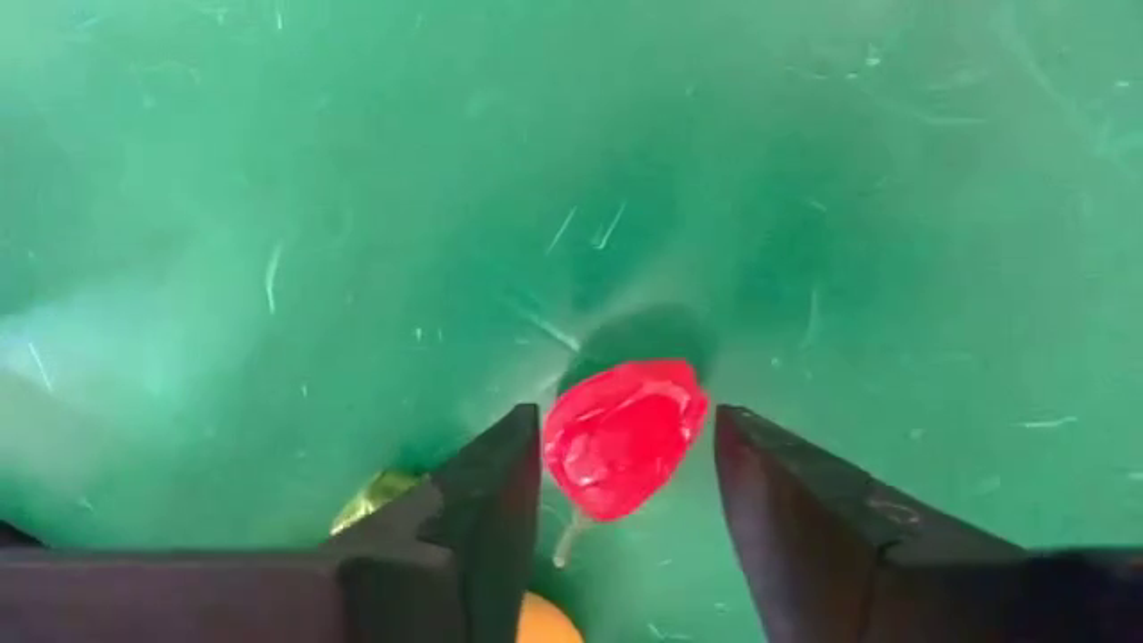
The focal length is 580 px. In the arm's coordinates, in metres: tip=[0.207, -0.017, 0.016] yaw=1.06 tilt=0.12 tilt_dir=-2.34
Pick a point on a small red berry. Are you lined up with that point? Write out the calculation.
Small red berry: at (622, 438)
Spot straight below the gripper: (630, 427)
Gap right in the image ~ -0.002 m
Gap up in the image ~ -0.001 m
Image right, in the arm's axes = (cos(yaw), sin(yaw)) = (cos(1.06), sin(1.06)) = (0.489, 0.872)
Image up, in the arm's axes = (-sin(yaw), cos(yaw)) = (-0.872, 0.489)
Move = gap right * image right + gap up * image up = -0.002 * (0.489, 0.872) + (-0.001) * (-0.872, 0.489) = (0.000, -0.002) m
Target = tip + move = (0.207, -0.017) + (0.000, -0.002) = (0.207, -0.019) m
Length of the move = sqrt(0.000**2 + (-0.002)**2) = 0.002 m
Lined up (within 0.02 m)? 0.002 < 0.02, so yes
